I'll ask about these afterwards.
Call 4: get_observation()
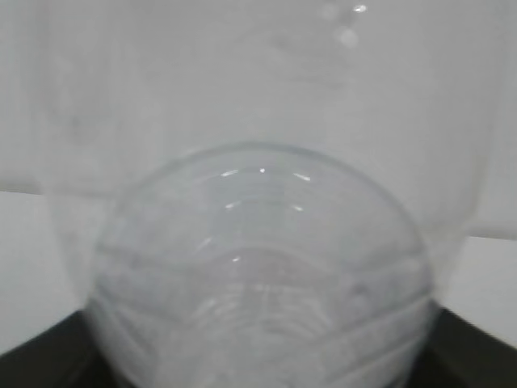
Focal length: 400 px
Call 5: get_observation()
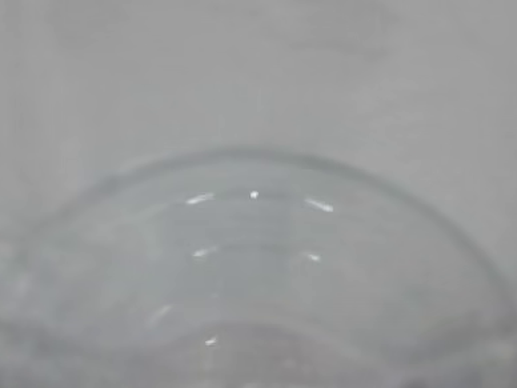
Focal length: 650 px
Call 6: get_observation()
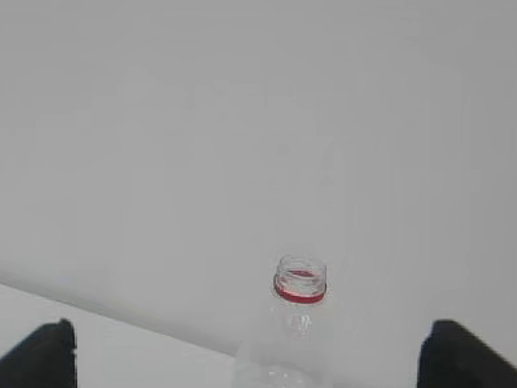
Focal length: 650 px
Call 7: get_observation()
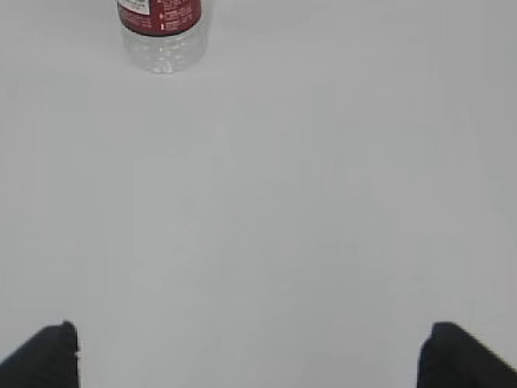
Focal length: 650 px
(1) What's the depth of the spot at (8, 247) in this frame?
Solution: 39.4 cm
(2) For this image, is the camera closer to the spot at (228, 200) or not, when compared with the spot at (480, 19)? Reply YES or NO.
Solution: YES
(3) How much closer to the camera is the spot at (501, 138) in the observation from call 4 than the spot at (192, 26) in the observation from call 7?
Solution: 15.3 cm
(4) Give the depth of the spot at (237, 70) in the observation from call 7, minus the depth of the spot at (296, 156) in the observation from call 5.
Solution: 14.6 cm
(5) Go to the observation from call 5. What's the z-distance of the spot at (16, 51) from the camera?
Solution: 33.6 cm
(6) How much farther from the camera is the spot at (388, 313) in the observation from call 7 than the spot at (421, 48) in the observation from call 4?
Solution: 6.9 cm
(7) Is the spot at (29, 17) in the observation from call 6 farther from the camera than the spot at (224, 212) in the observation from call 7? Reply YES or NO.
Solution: YES
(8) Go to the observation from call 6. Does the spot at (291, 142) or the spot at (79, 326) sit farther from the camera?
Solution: The spot at (79, 326)
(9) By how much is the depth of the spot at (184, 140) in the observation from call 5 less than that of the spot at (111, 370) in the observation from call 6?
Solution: 23.8 cm
